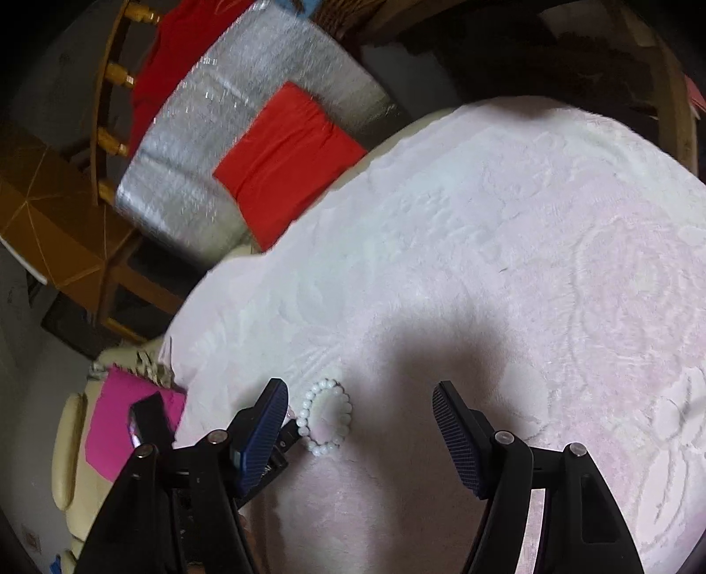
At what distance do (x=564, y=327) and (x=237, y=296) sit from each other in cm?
57.5

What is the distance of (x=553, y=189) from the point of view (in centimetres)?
17.4

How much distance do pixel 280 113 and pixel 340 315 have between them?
0.70 meters

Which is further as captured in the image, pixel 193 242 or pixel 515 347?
pixel 193 242

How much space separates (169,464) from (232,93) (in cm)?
95.1

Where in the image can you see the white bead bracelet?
(325, 417)

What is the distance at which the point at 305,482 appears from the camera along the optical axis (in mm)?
207

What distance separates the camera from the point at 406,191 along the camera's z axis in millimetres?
319

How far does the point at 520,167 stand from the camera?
0.21 meters

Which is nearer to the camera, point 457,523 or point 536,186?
point 457,523

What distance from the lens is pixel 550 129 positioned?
19.9 cm

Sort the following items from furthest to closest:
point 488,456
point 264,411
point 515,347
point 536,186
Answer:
point 536,186 > point 515,347 > point 264,411 > point 488,456

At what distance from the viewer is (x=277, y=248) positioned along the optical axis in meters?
0.57

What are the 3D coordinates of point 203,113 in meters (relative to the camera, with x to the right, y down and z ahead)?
(-0.496, -0.640, 0.595)

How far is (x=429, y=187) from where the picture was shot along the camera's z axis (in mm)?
290

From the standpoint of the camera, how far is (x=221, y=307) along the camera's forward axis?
56.2 cm

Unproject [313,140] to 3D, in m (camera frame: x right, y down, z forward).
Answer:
(-0.116, -0.454, 0.610)

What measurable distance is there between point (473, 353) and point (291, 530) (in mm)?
226
